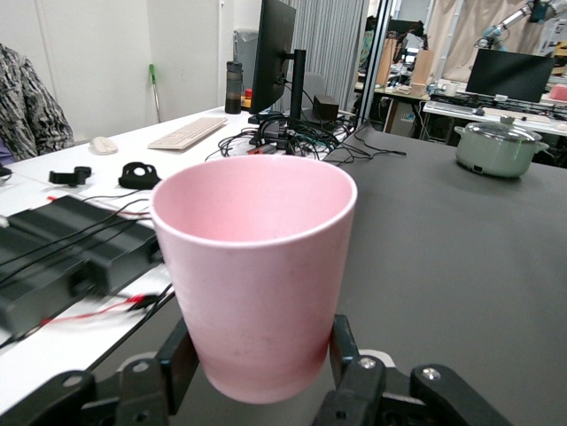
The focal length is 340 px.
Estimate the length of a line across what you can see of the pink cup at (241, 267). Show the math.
Actual size ≈ 9.3 cm
Edges: (221, 391), (261, 155)
Size in pixels = √((261 − 221)² + (391 − 155)²) = 239 px
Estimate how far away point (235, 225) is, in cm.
14.5
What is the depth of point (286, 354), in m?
0.11
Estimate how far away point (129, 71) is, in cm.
238.9
